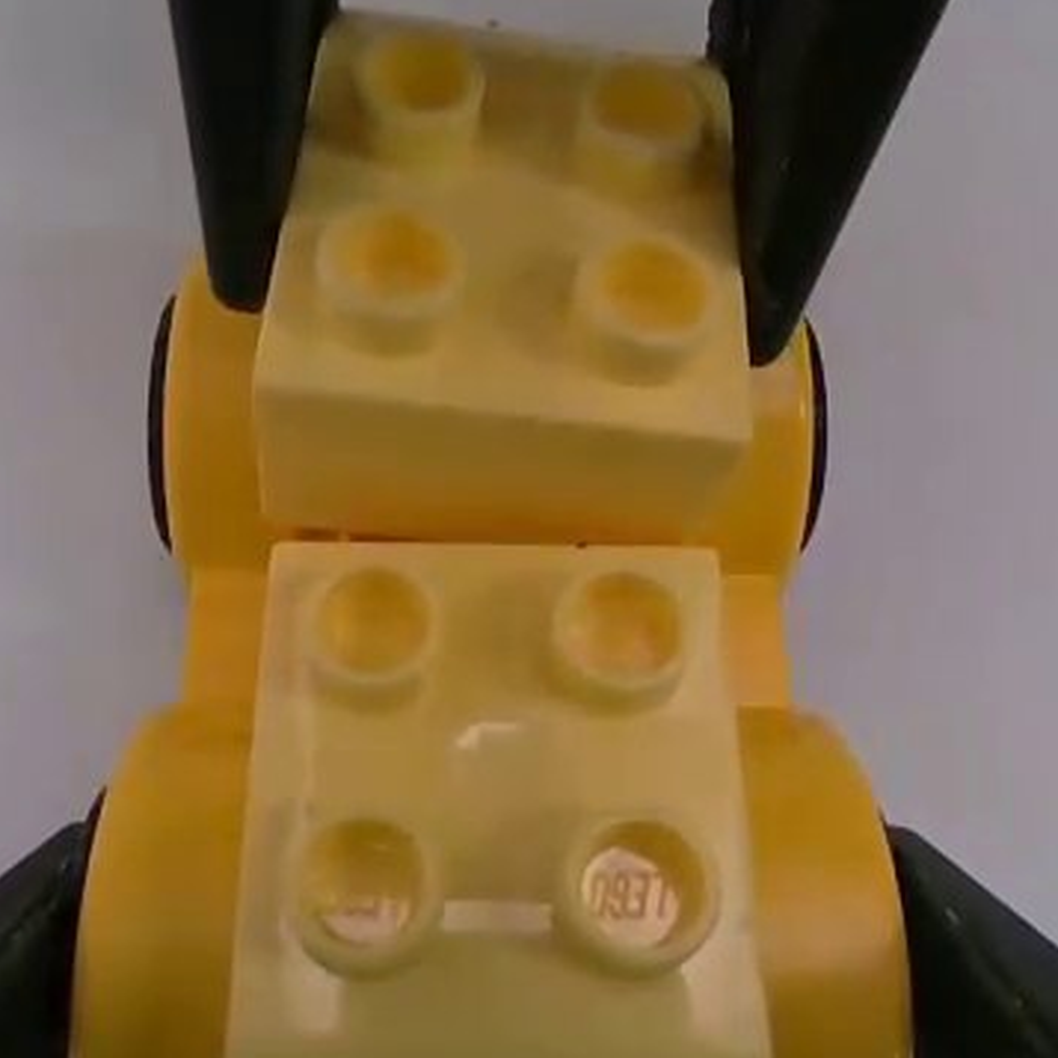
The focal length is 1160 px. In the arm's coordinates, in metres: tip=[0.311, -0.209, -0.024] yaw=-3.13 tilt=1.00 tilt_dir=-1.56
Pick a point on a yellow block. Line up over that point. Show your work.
Yellow block: at (499, 360)
Going straight down, the gripper lands at: (475, 896)
Error right in the image ≈ 0.001 m
Error up in the image ≈ 0.029 m
Image right, in the arm's axes = (cos(yaw), sin(yaw)) = (cos(-3.13), sin(-3.13)) = (-1.000, -0.012)
Image up, in the arm's axes = (-sin(yaw), cos(yaw)) = (0.012, -1.000)
Move = error right × image right + error up × image up = 0.001 × (-1.000, -0.012) + 0.029 × (0.012, -1.000) = (-0.001, -0.029) m
Goal = tip + move = (0.311, -0.209) + (-0.001, -0.029) = (0.310, -0.238) m
Length of the move = √((-0.001)² + (-0.029)²) = 0.029 m
Lined up before moving (within 0.02 m)? 0.029 ≥ 0.02, so no
